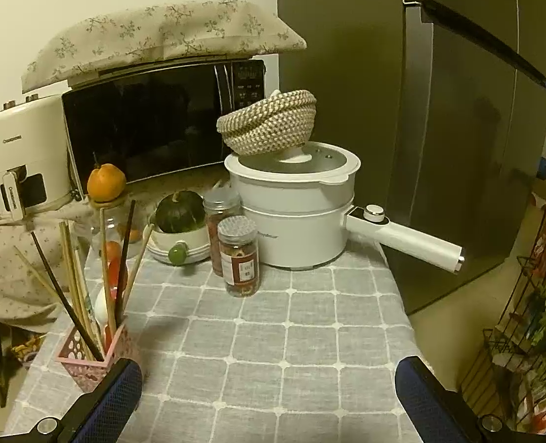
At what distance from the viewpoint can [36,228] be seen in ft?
1.861

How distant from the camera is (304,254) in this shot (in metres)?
0.507

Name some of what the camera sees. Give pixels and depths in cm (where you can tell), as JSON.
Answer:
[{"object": "white electric pot", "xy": [297, 218], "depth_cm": 47.0}, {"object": "wire rack", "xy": [515, 306]}, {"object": "holder", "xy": [93, 360]}]

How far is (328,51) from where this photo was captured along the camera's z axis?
695 mm

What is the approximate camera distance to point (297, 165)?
0.499 m

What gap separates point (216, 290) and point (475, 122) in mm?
658

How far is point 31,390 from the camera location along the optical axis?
28.7 cm

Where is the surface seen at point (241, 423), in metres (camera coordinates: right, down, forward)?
(-0.036, 0.224, 0.285)

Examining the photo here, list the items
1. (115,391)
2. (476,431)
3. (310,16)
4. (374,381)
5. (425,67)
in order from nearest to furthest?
(476,431)
(115,391)
(374,381)
(425,67)
(310,16)

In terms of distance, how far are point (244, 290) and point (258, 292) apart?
0.027 m

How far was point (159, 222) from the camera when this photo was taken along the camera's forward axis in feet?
1.790

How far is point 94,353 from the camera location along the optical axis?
290 mm

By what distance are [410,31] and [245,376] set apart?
644 millimetres

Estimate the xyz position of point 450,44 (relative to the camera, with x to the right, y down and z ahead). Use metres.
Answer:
(0.328, -0.354, 0.435)

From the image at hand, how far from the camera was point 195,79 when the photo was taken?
590 millimetres

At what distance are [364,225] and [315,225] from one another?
0.080 metres

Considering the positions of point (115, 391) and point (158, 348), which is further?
point (158, 348)

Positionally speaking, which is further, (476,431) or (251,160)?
(251,160)
